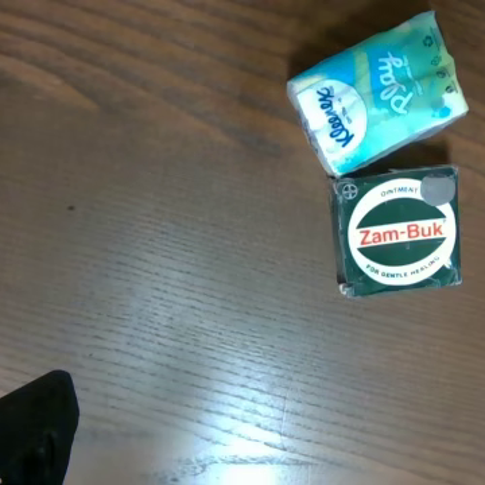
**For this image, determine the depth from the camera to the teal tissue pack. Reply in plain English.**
Roughly 8.0 in.

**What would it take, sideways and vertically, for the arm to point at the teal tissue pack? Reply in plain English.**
1.7 in right and 1.7 in up, then it's aligned.

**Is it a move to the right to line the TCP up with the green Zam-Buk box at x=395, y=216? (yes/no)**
Yes

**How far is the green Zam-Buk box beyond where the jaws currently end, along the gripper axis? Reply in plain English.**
Still 5.3 in.

